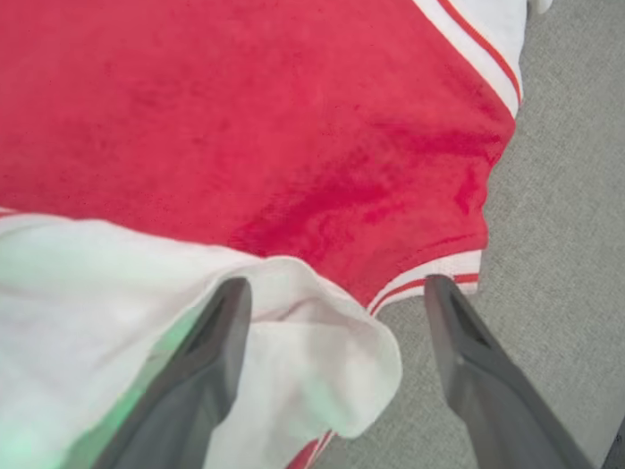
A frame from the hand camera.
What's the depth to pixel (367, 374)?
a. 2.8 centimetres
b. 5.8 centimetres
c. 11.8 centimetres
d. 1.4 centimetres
c. 11.8 centimetres

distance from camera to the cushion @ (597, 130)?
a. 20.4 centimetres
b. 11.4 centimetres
a. 20.4 centimetres

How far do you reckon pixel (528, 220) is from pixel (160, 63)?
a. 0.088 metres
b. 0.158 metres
b. 0.158 metres

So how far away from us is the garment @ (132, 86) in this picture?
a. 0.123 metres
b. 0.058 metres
a. 0.123 metres

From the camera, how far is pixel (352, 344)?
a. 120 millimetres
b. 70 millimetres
a. 120 millimetres

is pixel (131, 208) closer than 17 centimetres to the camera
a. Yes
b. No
a. Yes

